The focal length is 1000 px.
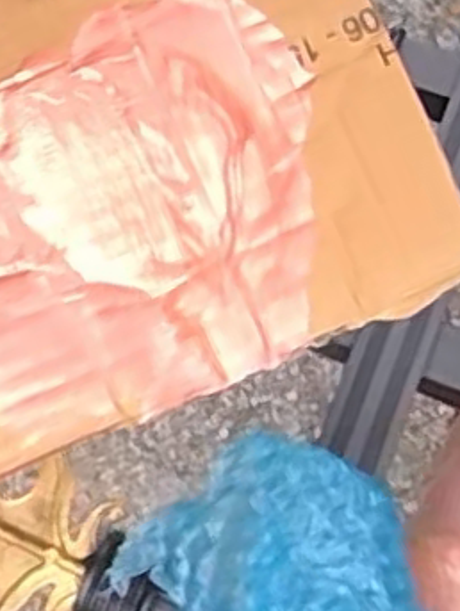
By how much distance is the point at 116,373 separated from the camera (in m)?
0.29

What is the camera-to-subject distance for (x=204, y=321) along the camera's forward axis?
28.8 cm

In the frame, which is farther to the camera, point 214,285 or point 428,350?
point 428,350

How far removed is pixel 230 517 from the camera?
0.38 meters

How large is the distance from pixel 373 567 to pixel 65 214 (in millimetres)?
177

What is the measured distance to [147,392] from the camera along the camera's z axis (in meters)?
0.28

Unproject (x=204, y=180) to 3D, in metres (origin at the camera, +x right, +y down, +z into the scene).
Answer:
(-0.008, -0.037, 0.294)

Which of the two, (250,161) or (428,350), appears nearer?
(250,161)

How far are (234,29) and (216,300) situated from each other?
0.08 meters

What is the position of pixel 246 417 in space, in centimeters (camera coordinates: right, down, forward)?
(1.7, 11.3, 104.0)

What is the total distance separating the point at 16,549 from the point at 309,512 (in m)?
0.12

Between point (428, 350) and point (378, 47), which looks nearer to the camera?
point (378, 47)

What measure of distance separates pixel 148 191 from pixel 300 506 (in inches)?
5.83

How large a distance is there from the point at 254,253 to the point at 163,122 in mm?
49

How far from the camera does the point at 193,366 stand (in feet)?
0.93

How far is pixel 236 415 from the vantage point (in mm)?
1039

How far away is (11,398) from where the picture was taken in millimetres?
285

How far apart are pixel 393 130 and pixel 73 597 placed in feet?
0.77

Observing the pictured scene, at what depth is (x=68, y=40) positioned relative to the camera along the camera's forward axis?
0.30 meters

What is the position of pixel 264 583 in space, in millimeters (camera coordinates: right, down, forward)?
(13, 100, 376)

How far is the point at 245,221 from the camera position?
0.950ft
